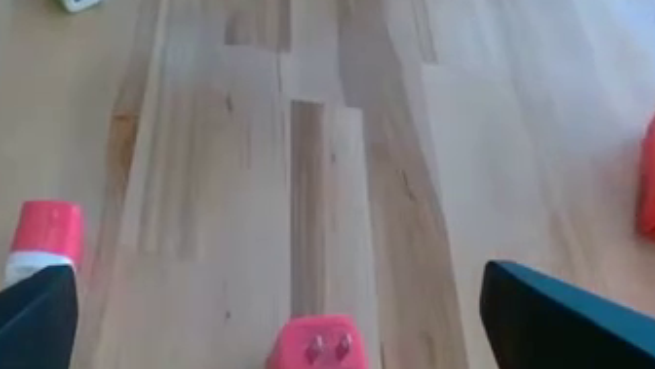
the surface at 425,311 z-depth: 330 millimeters
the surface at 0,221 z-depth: 294 millimeters
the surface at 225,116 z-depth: 367 millimeters
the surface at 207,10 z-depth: 413 millimeters
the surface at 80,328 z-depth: 277 millimeters
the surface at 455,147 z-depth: 400 millimeters
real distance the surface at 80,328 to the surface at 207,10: 230 millimeters
